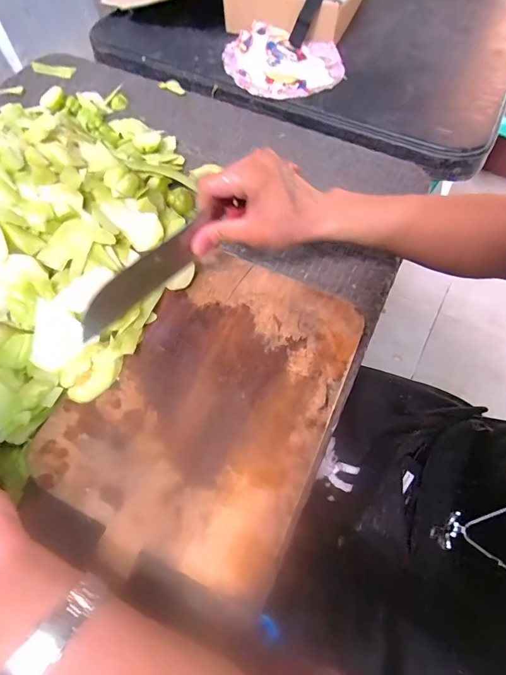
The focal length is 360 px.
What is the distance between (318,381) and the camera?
13.78 inches

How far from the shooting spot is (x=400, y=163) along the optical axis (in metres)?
0.541

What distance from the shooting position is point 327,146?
1.806ft

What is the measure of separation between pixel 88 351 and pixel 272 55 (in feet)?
1.996

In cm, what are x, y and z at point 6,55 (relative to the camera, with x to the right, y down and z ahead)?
(-76.2, -87.1, 110.9)

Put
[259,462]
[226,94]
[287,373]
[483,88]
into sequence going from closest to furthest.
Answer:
[259,462] → [287,373] → [226,94] → [483,88]

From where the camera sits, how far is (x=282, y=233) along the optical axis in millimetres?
340

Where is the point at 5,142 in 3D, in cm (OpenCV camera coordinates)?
(-28.0, -22.1, 40.7)

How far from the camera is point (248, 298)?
0.391m

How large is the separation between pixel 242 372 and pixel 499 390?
1252mm

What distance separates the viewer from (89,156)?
0.446 meters

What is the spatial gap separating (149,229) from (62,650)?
14.69 inches

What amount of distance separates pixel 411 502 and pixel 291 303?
0.262 metres

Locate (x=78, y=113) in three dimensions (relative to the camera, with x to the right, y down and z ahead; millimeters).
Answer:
(-270, -348, 556)

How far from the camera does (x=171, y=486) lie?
1.010ft

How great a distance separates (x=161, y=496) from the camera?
305 millimetres

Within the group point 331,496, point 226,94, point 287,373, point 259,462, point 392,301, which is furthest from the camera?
point 392,301

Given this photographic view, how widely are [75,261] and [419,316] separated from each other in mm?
1151

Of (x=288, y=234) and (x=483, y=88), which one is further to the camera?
(x=483, y=88)

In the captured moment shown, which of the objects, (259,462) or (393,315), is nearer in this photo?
(259,462)

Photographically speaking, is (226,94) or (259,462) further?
(226,94)

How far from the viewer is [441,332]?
4.105 ft

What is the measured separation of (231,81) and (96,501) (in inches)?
25.61
